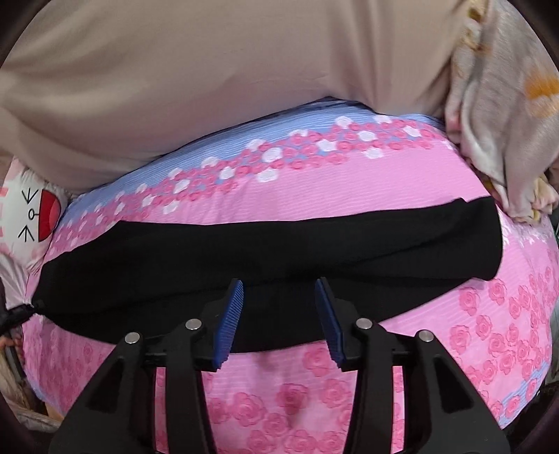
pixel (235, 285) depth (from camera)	117 millimetres
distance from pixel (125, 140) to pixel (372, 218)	495 millimetres
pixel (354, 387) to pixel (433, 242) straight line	192 millimetres
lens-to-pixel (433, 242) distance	218 millimetres
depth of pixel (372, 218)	255 millimetres
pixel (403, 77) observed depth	295 millimetres
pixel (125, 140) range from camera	352 millimetres
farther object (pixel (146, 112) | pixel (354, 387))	Pixel (146, 112)
